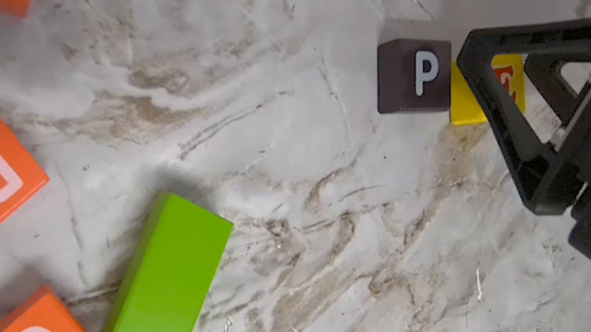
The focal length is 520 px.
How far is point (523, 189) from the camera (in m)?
0.190
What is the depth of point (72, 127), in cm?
19.1
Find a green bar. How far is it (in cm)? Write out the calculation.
Position in the image: (168, 284)
Edge pixels: (126, 269), (204, 300)
Apparent span = sqrt((204 - 126)^2 + (300 - 269)^2) = 84 px
Real span: about 3.2 cm
Distance = focal length * real span / apparent span = 520 * 3.2 / 84 = 19.8 cm
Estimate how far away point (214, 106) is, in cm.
21.1
